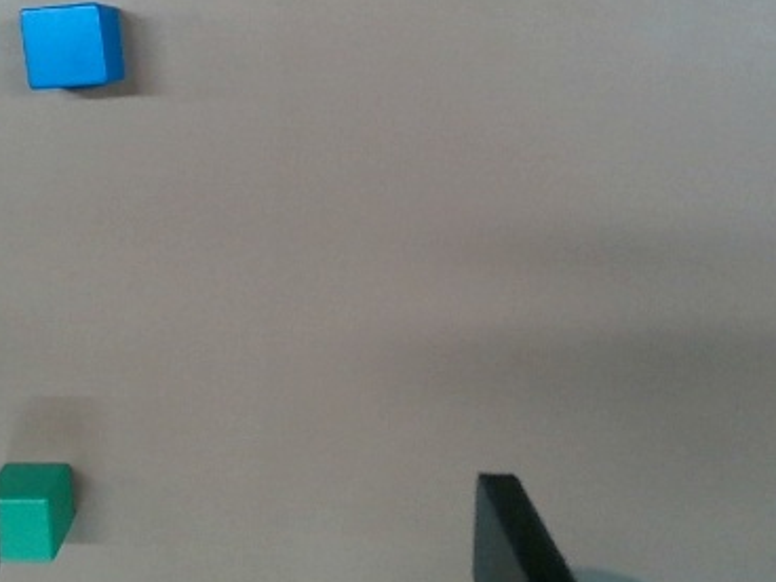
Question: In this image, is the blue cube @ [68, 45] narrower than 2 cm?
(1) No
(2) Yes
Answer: 1

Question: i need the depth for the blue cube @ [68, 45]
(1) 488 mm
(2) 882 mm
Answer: 1

